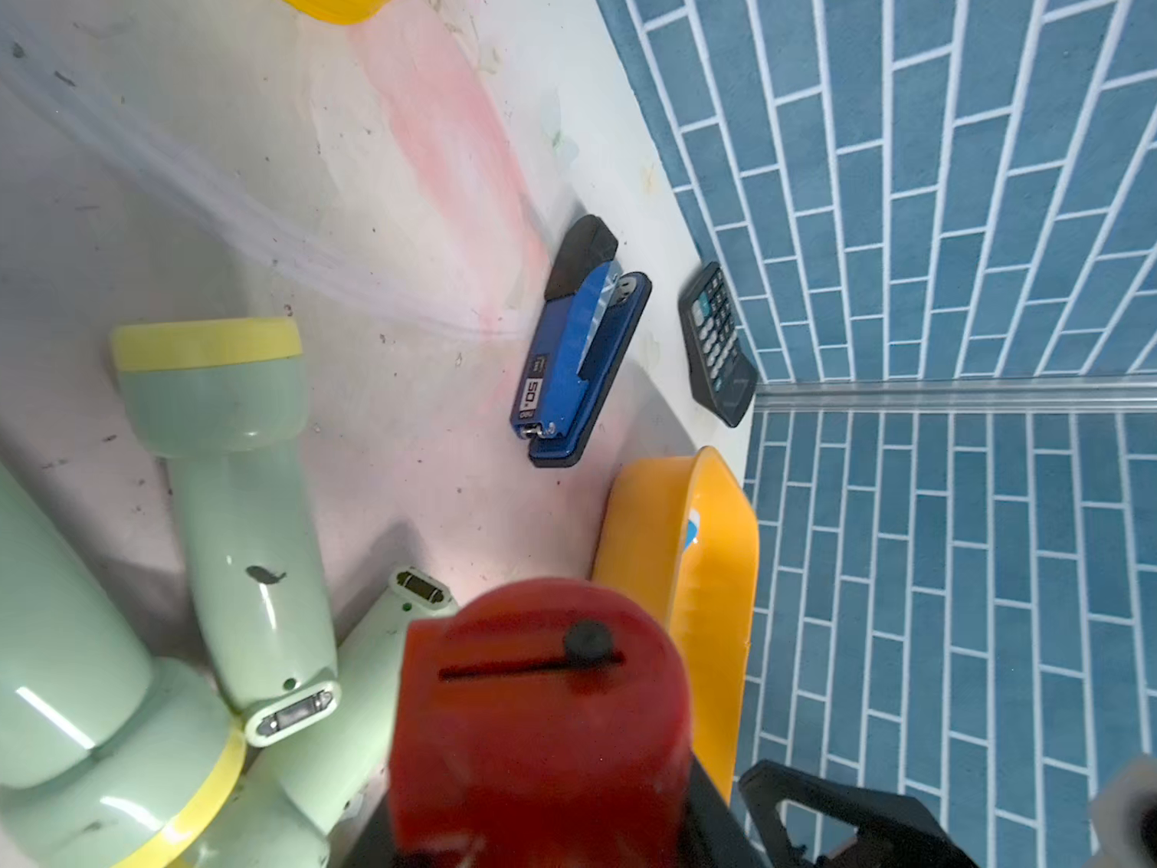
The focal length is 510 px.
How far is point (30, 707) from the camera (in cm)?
11.0
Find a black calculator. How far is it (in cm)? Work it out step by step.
Location: (721, 367)
Endpoints: (690, 282), (739, 422)
Size in pixels = √((739 − 690)² + (422 − 282)²) = 148 px
True size ≈ 15.3 cm
Depth = focal length × true size / size in pixels = 510 × 15.3 / 148 = 52.7 cm
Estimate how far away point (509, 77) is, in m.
0.287
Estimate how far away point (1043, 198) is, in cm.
42.9
